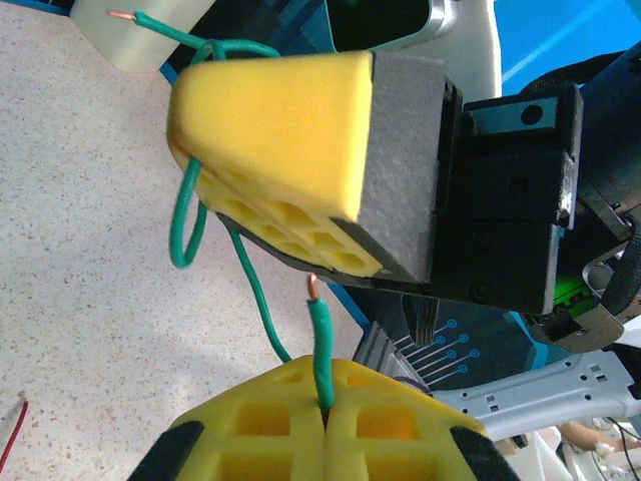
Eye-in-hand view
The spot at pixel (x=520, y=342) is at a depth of 27.8 inches.
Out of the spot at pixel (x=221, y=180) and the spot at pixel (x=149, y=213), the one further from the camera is the spot at pixel (x=149, y=213).
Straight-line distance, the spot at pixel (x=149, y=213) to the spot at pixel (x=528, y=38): 23.1 inches.
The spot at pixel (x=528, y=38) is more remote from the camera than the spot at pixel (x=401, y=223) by 18.7 inches.
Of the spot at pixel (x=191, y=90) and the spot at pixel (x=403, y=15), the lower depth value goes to the spot at pixel (x=191, y=90).
